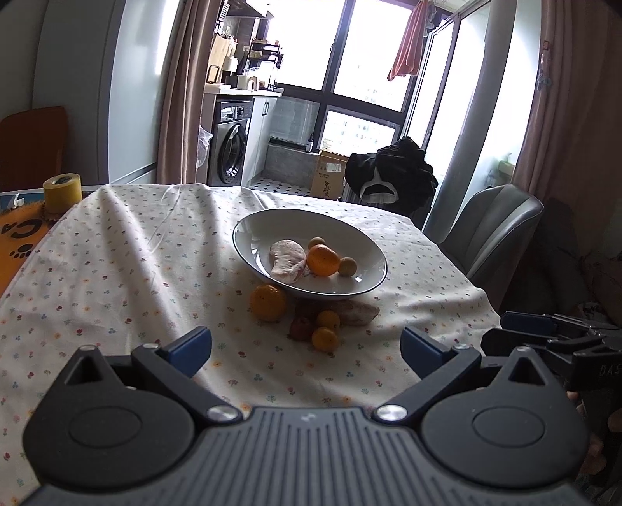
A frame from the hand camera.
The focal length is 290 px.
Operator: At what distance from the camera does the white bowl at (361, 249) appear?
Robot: It's 427 mm away.
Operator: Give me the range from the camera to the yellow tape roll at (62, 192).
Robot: Depth: 359 mm.
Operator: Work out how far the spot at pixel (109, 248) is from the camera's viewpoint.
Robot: It's 331 mm away.
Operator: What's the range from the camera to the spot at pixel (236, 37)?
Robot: Approximately 2194 mm.
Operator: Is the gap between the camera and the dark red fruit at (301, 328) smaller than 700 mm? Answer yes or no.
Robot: yes
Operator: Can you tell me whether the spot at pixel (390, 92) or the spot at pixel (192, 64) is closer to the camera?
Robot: Looks like the spot at pixel (192, 64).
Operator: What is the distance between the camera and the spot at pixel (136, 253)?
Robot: The spot at pixel (136, 253) sits about 315 mm away.
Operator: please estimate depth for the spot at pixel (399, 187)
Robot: I'd say 1268 mm.
